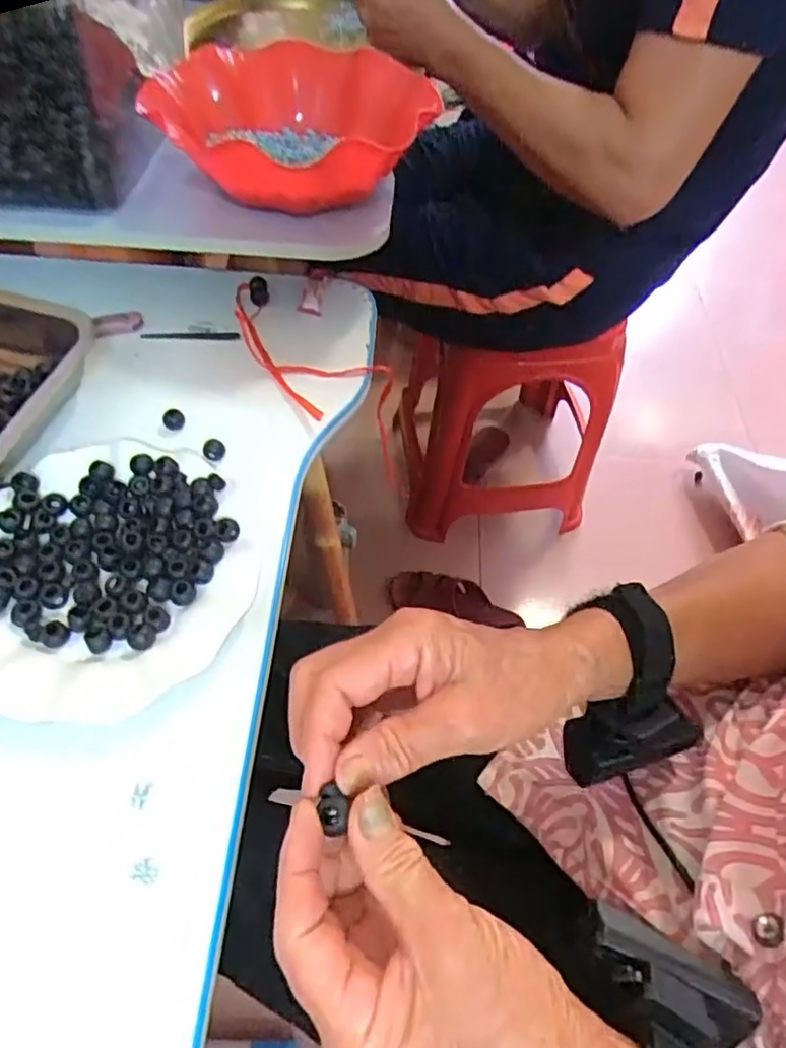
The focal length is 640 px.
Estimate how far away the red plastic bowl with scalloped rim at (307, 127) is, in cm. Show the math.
Endpoints: (136, 109), (441, 109)
True size ≈ 24.9 cm
Apparent size = 441 - 136 = 305 px
Distance from the camera = focal length × true size / apparent size = 640 × 24.9 / 305 = 52.2 cm
